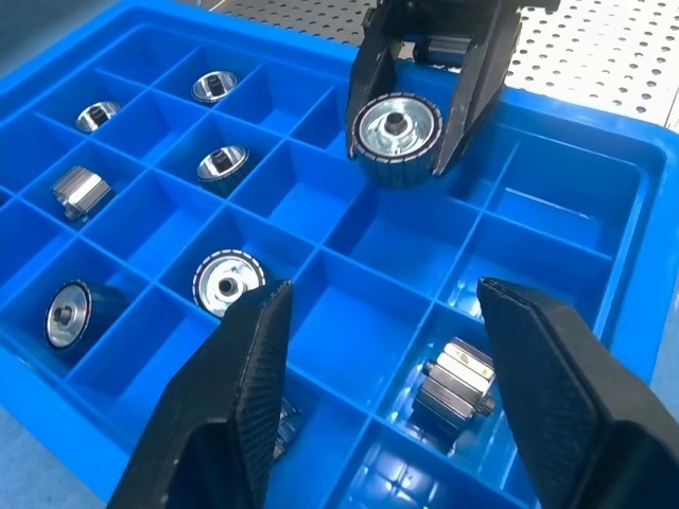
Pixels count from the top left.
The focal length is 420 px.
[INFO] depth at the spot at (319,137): 25.3 centimetres.
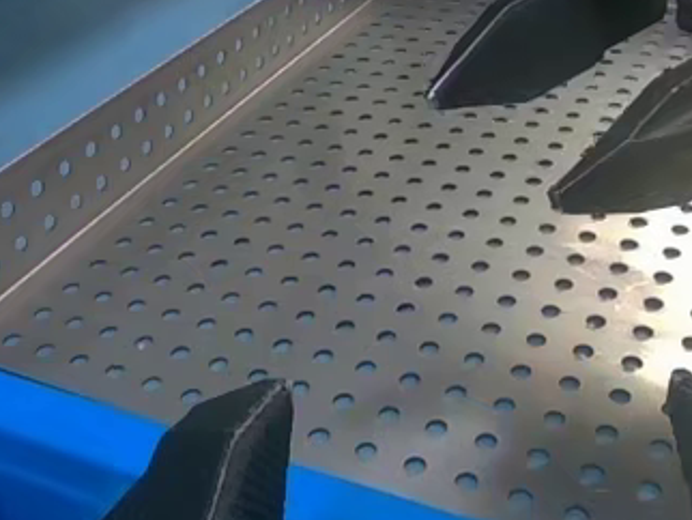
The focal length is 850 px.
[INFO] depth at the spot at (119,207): 36.6 centimetres.
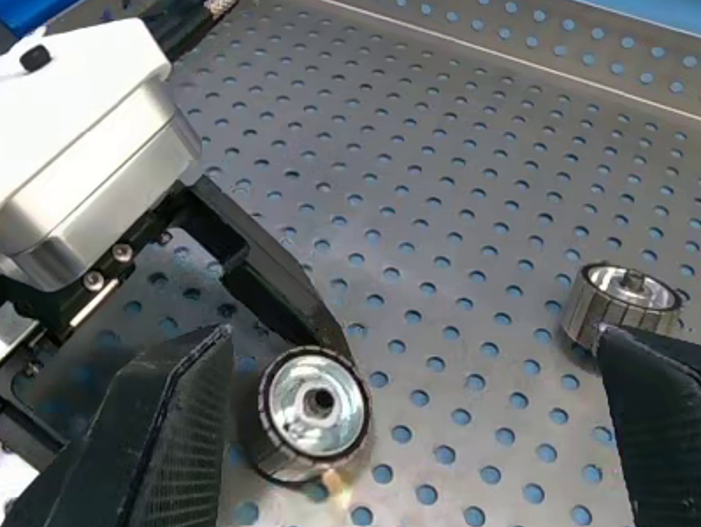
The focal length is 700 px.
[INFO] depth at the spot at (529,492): 21.9 centimetres.
